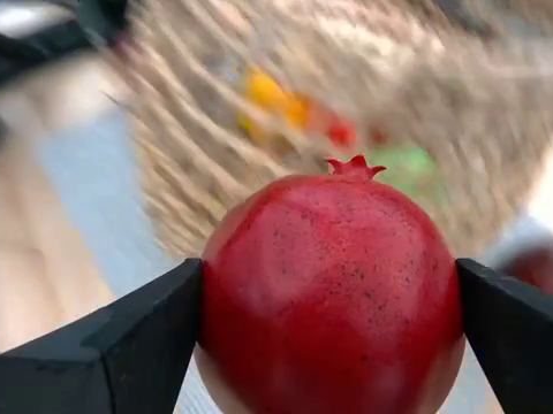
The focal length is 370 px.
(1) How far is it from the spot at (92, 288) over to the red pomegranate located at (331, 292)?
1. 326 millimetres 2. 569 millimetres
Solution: 1.
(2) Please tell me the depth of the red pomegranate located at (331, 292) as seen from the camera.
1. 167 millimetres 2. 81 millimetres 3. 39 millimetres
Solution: 2.
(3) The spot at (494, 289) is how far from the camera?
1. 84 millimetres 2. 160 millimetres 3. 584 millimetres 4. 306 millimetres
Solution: 1.
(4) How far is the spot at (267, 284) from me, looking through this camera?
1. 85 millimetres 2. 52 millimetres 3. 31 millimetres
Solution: 1.
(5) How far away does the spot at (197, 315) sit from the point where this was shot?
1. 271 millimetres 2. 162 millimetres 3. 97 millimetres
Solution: 3.
